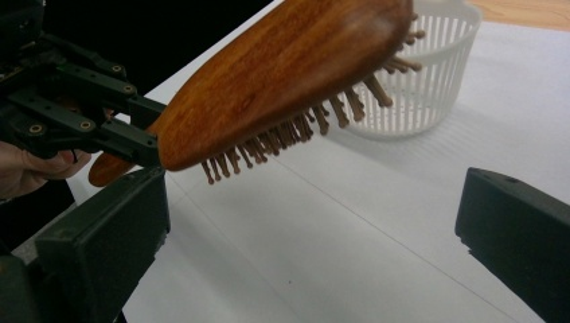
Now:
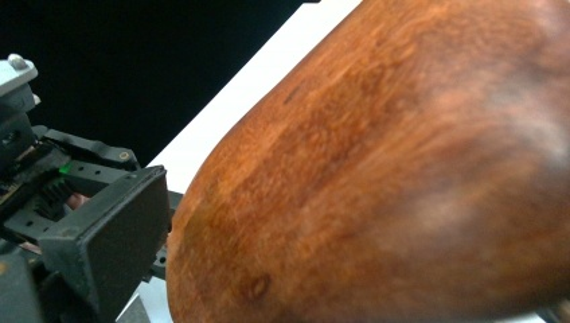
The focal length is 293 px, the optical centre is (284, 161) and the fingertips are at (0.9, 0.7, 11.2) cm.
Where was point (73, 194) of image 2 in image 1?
[61, 94]
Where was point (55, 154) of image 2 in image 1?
[55, 52]
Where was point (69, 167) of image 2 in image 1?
[66, 67]
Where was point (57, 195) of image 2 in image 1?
[50, 89]
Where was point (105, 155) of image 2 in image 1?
[100, 64]
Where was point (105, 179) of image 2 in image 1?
[99, 82]
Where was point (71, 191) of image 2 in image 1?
[63, 89]
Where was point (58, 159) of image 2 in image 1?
[57, 57]
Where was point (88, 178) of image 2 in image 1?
[83, 78]
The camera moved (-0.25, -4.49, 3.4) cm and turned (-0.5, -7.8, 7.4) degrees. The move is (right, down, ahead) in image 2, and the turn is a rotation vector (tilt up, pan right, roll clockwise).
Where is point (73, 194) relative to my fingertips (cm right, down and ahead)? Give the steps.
In image 1: (61, 94)
Lens distortion: small
Without the rotation = (61, 94) rotated by (0.5, 7.8, -7.4) degrees = (112, 122)
Disparity in y = 122 − 194 = -72 px
Pixels from centre = 122 − 161 = -39 px
Depth = (focal length × move down − pixels from centre × move ahead) / disparity = (293 × (-4.49) − (-39) × 3.4) / (-72) = (-1315.57 − (-132.6)) / (-72) = -1182.97 / (-72) = 16.4 cm
Right of the camera = (x − centre x) × depth / focal length = (73 − 284) × 16.4 / 293 = -11.8 cm
Down from the camera = (y − centre y) × depth / focal length = (194 − 161) × 16.4 / 293 = 1.8 cm
Offset = (right, down, depth) − fingertips = (-11.8, 1.8, 16.4) − (0.9, 0.7, 11.2) = (-12.7, 1.1, 5.2) cm
Is that point where the fingertips would close? no
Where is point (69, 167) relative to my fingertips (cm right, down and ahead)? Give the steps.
In image 1: (66, 67)
Lens distortion: small
Without the rotation = (66, 67) rotated by (0.5, 7.8, -7.4) degrees = (113, 96)
Disparity in y = 96 − 167 = -71 px
Pixels from centre = 96 − 161 = -65 px
Depth = (focal length × move down − pixels from centre × move ahead) / disparity = (293 × (-4.49) − (-65) × 3.4) / (-71) = (-1315.57 − (-221)) / (-71) = -1094.57 / (-71) = 15.4 cm
Right of the camera = (x − centre x) × depth / focal length = (69 − 284) × 15.4 / 293 = -11.3 cm
Down from the camera = (y − centre y) × depth / focal length = (167 − 161) × 15.4 / 293 = 0.3 cm
Offset = (right, down, depth) − fingertips = (-11.3, 0.3, 15.4) − (0.9, 0.7, 11.2) = (-12.2, -0.4, 4.2) cm
Is that point where the fingertips would close? no
